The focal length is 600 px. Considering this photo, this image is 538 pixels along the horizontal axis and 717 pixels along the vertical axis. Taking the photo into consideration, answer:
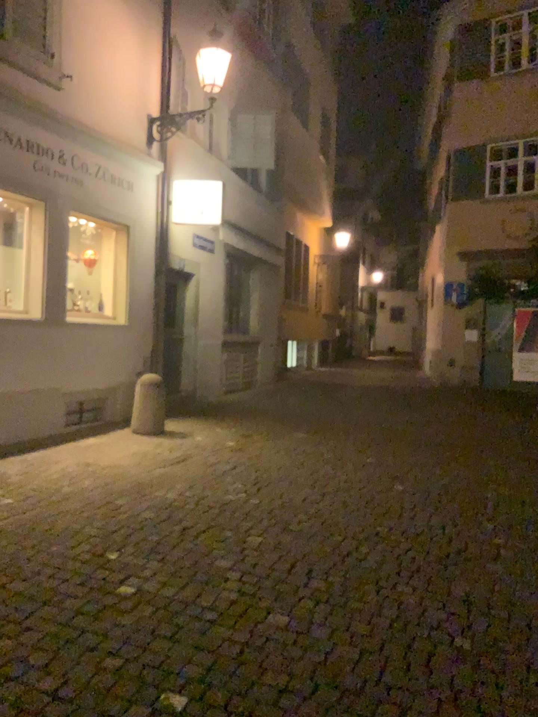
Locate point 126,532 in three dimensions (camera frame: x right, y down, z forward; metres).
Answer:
(-0.92, 1.18, 3.90)

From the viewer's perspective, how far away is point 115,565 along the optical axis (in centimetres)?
341

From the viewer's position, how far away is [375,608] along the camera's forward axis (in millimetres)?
3137

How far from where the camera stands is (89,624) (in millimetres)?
2801

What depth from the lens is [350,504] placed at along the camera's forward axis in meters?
4.82

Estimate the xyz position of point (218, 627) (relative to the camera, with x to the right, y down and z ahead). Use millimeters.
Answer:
(-234, 1311, 2852)

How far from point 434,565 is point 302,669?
4.79 ft

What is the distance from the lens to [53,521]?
400 cm

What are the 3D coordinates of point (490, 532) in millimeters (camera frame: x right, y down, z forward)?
(1628, 1329, 4406)

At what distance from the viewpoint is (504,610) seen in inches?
129

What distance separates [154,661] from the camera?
2.55 m

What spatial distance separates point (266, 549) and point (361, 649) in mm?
1163

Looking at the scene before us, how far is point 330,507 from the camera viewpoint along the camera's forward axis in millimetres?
4723

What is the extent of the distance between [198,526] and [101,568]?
0.87 metres

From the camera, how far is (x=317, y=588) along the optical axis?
3.32m
